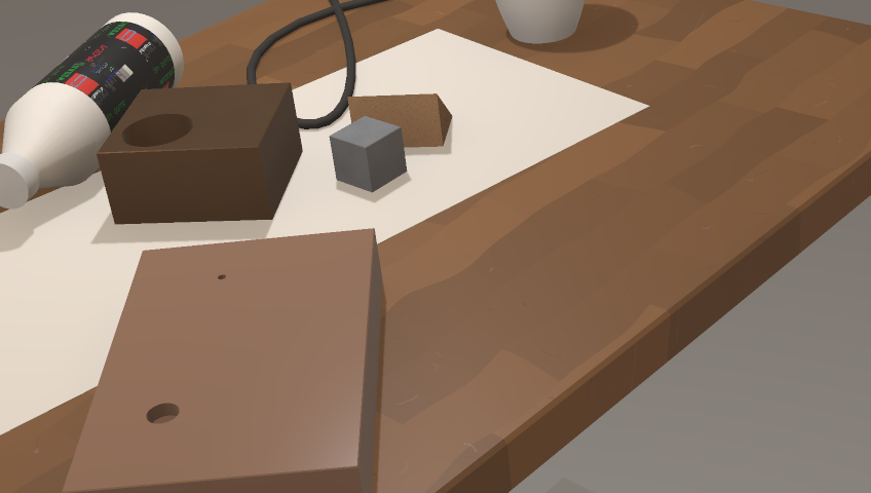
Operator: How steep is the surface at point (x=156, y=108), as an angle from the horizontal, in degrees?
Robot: 0 degrees.
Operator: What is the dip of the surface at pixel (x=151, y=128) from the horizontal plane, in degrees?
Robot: 90 degrees.
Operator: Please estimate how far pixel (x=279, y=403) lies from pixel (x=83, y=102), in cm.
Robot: 32.4 cm.
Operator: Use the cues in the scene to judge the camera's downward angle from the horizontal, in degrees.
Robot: 31 degrees.
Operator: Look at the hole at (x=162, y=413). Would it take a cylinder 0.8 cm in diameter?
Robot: Yes.
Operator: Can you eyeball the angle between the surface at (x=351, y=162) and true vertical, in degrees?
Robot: 0 degrees.
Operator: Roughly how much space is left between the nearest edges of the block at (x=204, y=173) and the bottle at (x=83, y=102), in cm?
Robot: 1.3 cm.
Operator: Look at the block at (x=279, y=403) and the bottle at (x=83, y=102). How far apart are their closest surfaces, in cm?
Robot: 12.0 cm.
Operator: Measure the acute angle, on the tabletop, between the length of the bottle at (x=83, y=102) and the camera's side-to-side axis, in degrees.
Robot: 75 degrees.
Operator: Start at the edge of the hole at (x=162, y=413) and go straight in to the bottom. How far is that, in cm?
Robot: 0.7 cm.
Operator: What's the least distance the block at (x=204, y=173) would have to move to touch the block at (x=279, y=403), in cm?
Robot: 7.8 cm.
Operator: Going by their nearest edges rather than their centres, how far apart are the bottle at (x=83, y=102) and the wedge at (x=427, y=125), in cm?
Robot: 13.7 cm.
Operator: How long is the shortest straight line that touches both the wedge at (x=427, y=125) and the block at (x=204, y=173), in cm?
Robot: 3.3 cm.
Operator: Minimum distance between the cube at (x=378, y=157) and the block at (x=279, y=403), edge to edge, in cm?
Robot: 9.7 cm.
